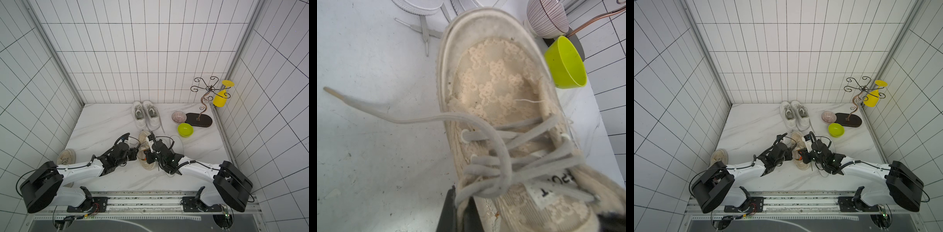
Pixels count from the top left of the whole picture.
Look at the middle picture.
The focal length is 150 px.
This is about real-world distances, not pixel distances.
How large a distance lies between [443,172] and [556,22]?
1.386 ft

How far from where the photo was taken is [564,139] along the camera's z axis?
102 millimetres

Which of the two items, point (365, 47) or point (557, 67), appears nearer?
point (365, 47)

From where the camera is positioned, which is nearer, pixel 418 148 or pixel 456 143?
pixel 456 143

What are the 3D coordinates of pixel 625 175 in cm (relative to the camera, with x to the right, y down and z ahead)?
(49.9, 18.0, 55.2)

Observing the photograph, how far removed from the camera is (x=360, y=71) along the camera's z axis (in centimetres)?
13.2

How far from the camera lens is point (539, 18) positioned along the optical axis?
1.057 ft

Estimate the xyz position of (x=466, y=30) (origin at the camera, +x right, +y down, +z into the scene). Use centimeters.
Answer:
(-0.4, -5.7, 10.4)

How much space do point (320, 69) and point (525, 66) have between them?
17.1cm

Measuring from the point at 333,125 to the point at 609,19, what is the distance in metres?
0.805

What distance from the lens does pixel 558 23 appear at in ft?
1.246

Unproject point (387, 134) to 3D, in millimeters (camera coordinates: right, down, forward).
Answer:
(-81, 17, 136)

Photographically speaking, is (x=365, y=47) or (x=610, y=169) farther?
(x=610, y=169)

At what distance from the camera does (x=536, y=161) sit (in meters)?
0.092

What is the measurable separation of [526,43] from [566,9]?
0.750m

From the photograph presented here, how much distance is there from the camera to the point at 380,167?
0.127 m

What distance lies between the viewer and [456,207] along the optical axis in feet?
0.245

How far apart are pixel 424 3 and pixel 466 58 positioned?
0.128 m

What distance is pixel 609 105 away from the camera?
57.6cm

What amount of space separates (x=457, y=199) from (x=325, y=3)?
0.655 ft

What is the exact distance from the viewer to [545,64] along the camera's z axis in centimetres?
12.1

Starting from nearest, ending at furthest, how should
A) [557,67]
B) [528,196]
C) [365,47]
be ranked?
[528,196], [365,47], [557,67]

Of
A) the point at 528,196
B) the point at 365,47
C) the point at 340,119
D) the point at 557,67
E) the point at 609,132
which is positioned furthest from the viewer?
the point at 609,132
